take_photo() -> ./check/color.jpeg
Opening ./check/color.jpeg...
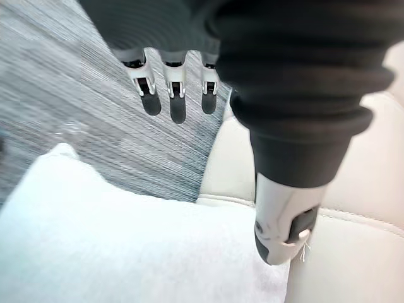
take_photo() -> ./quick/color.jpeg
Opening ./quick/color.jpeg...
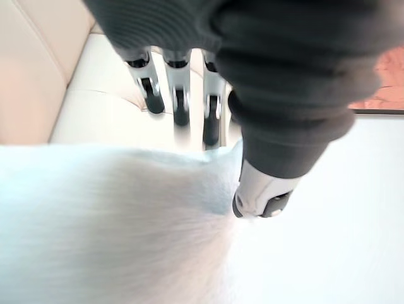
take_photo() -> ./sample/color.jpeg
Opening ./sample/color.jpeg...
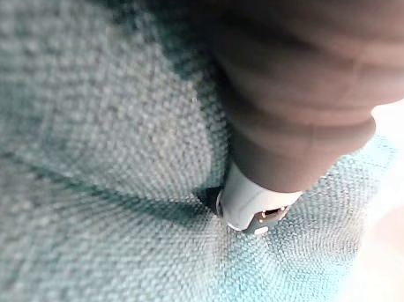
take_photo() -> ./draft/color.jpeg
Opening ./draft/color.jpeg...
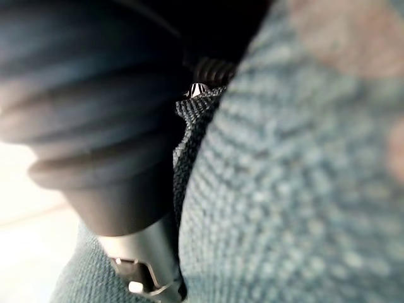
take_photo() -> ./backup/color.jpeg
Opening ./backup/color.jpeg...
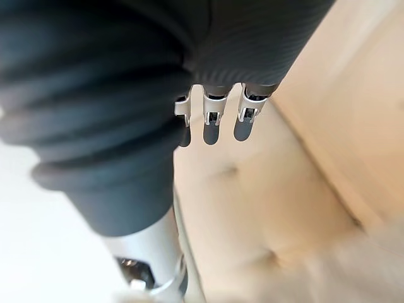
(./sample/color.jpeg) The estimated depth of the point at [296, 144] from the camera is 6.8 cm.
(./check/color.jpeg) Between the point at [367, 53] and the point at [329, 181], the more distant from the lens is the point at [329, 181].
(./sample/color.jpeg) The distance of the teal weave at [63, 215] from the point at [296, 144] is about 6.1 cm.
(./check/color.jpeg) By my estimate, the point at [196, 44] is 6.4 cm from the camera.
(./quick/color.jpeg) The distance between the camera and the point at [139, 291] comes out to 15.2 cm.
